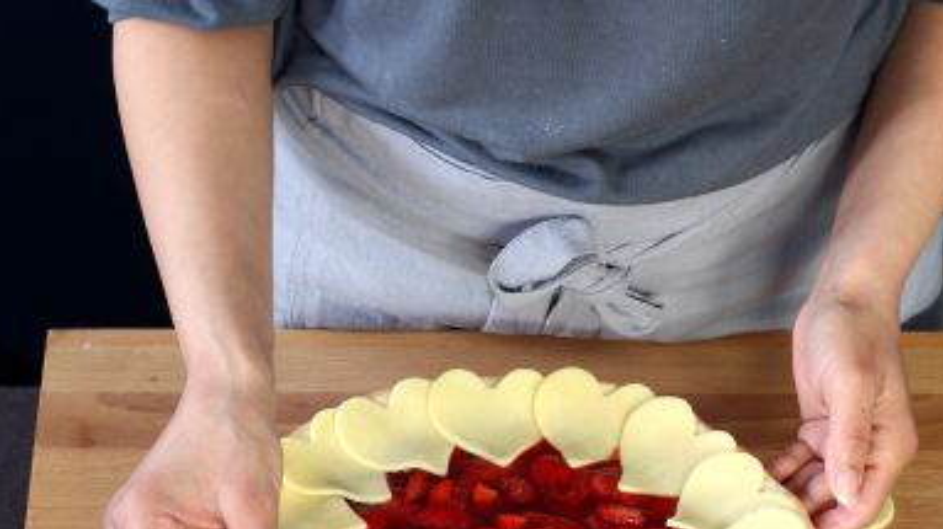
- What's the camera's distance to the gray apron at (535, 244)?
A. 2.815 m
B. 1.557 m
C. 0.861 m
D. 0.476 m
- B
